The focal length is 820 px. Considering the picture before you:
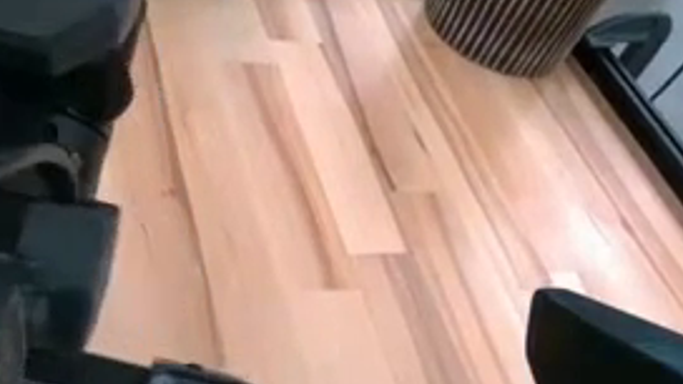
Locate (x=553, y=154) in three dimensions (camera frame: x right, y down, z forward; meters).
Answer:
(0.158, -0.029, 0.653)

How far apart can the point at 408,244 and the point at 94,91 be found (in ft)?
1.132

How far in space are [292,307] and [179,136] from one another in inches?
5.57

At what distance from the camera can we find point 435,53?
0.695m

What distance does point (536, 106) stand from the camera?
69.2 centimetres

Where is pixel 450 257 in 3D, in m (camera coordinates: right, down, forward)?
(0.067, 0.042, 0.538)

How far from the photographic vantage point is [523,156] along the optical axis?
63.8cm

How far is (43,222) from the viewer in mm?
168

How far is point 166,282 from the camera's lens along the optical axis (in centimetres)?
44.5

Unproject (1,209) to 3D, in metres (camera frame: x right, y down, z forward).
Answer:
(-0.073, 0.004, 0.167)

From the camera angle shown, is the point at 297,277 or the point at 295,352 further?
the point at 297,277

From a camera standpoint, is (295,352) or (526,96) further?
(526,96)

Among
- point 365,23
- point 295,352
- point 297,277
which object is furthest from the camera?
point 365,23

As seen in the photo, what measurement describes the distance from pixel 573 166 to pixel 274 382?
32.8 cm

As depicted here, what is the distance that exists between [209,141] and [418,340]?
183 mm

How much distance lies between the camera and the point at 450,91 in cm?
66.5

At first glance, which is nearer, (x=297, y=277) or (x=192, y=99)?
(x=297, y=277)

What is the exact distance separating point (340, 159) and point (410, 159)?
0.184 feet

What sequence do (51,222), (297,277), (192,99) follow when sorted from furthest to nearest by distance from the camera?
(192,99) → (297,277) → (51,222)

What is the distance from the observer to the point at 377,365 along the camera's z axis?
0.459m

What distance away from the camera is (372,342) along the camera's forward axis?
0.469m

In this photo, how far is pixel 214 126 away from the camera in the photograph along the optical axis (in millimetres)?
544

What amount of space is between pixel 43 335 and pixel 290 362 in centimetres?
27.9
